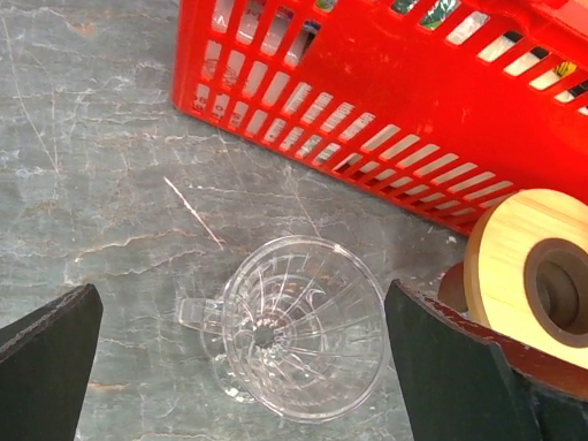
Roughly how far is the point at 554,90 from the point at 67,410 in the actual scene, in cm? Round it. Digits only.

25

which one closer to camera, the point at 67,410 or the point at 554,90?

point at 67,410

What depth does the camera see the point at 2,164 at, in cm? Round it. Digits only.

32

What's the z-distance of the point at 175,242 from the camera, in cm? Round it. Digits only.

35

Let me know the depth of the point at 462,23. (Unit: cm) Round it. Digits only.

24

How far is the point at 4,81 from me, looking through this camera, in cm? Round it. Digits only.

34

Camera-to-point at 321,122 range, in cm? Round it. Digits only.

34

What's the length of the vector from the point at 321,122 to the point at 2,164, in cm? Round it. Digits only.

22

